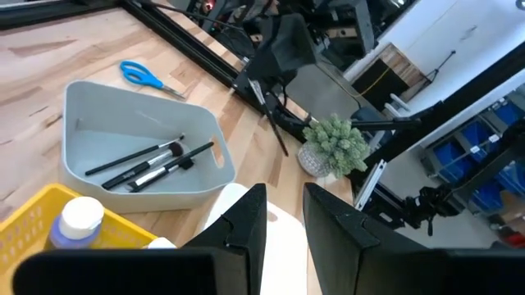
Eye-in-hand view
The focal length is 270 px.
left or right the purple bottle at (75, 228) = Left.
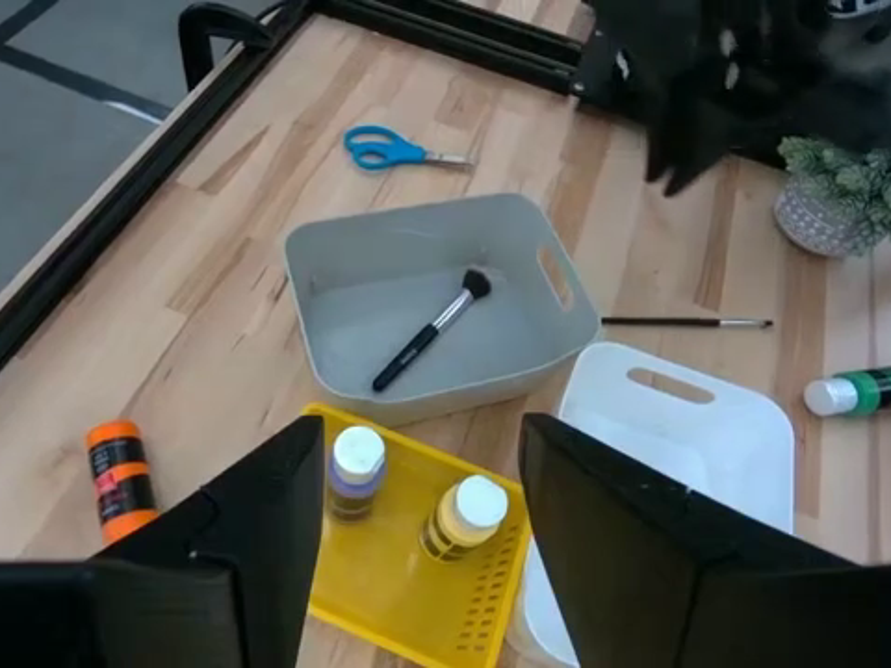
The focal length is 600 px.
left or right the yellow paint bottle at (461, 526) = Right.
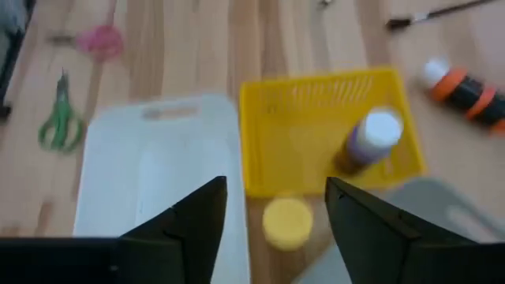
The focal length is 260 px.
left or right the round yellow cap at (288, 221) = Right.
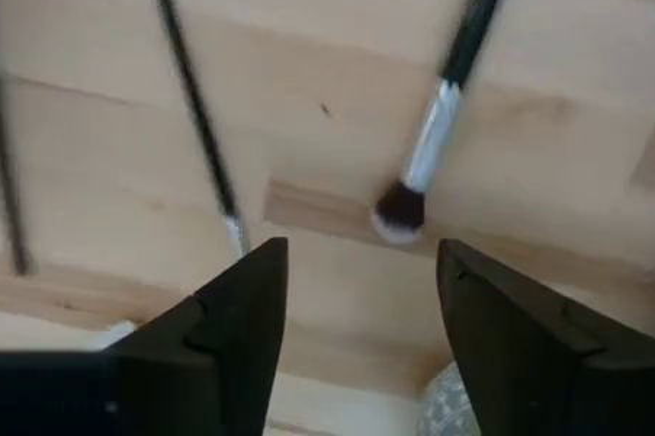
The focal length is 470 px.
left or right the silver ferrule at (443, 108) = Right.
